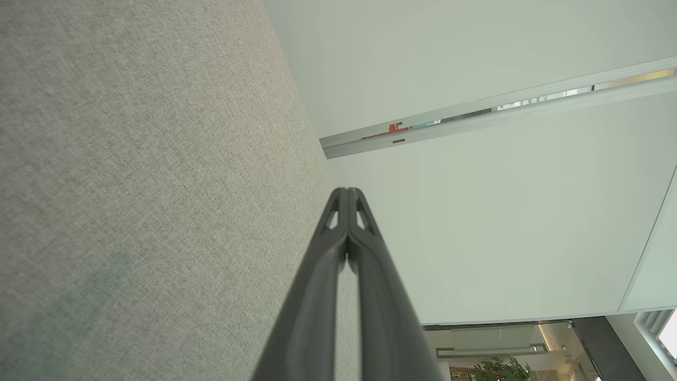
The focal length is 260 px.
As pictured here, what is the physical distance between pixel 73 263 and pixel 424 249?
3.238 ft

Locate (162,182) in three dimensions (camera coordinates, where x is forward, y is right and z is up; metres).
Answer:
(0.156, -0.108, 0.000)

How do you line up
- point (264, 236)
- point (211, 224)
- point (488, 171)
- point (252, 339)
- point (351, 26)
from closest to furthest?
point (211, 224)
point (252, 339)
point (264, 236)
point (351, 26)
point (488, 171)

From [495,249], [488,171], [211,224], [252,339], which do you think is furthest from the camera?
[495,249]

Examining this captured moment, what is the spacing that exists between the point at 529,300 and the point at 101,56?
4.662 ft

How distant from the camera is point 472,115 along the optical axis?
2.237 ft

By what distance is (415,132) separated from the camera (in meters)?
0.73

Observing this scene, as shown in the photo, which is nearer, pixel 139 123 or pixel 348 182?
pixel 139 123

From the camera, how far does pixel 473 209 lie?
0.84 meters

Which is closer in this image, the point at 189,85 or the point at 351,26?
the point at 189,85

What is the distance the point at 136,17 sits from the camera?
0.514 feet

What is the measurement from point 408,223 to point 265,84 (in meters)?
0.74

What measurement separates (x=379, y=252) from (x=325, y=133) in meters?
0.71

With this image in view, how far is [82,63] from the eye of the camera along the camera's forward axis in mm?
124

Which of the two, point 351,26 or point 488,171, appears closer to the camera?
point 351,26

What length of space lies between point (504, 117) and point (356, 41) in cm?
43.0

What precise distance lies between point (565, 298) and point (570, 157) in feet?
2.25

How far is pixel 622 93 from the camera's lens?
1.956 ft

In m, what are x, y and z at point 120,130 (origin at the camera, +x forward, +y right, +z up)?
(0.138, -0.120, 0.029)

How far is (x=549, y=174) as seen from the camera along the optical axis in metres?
0.74

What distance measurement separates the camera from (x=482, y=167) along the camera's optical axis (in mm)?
757

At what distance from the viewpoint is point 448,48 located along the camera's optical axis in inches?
23.71

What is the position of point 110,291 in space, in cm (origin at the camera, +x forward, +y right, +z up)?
(12.3, -11.4, -5.5)
